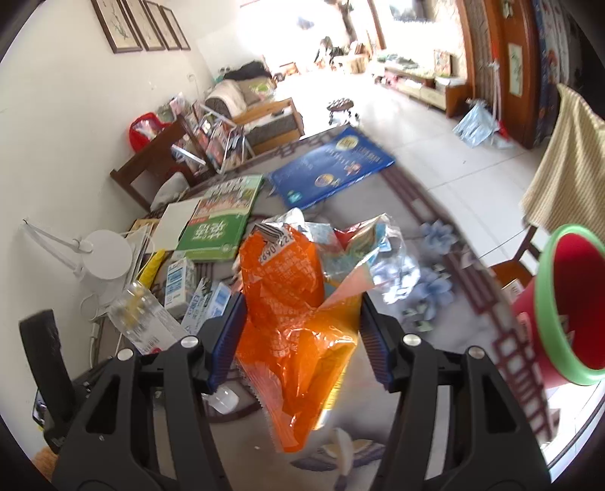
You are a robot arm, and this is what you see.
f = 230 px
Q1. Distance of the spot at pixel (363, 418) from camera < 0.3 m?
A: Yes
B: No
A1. A

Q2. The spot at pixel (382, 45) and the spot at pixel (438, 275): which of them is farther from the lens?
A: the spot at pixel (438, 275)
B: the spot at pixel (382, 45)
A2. B

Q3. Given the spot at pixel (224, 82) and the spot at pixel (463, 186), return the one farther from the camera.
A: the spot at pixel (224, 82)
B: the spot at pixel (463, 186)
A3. A

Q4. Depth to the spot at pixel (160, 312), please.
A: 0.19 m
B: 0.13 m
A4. A

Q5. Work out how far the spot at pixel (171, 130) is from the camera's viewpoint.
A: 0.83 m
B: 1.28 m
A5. A

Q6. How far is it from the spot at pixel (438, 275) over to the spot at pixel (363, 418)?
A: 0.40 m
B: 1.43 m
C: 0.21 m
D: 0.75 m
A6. C

